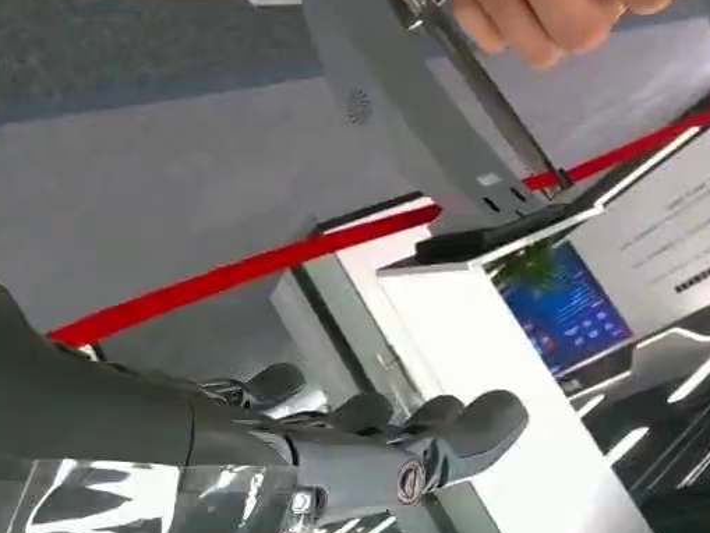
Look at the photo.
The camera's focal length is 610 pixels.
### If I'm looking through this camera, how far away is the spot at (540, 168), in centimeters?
179.9 cm

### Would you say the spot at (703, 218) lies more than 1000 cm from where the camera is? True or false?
false

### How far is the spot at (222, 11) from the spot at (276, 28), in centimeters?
23.3 cm

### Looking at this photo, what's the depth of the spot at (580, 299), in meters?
7.901 m

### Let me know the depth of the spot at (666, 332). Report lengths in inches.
289.3 in

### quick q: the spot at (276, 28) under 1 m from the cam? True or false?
false

